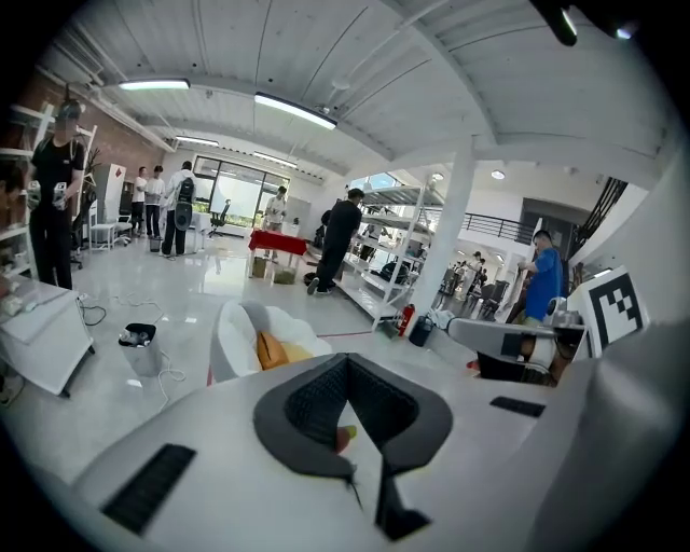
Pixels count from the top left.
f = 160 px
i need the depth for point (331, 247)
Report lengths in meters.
2.41
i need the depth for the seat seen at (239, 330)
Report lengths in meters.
0.66
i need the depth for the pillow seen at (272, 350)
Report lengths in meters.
0.72
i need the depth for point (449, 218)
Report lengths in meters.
1.79
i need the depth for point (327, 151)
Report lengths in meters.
3.38
